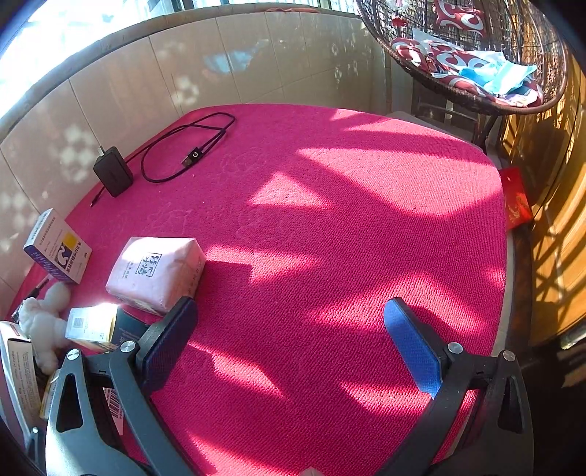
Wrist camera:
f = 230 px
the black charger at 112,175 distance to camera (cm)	24
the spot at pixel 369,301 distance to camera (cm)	12
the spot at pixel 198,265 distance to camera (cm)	14
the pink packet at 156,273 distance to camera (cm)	12
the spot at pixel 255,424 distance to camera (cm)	8
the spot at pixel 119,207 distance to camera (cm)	24
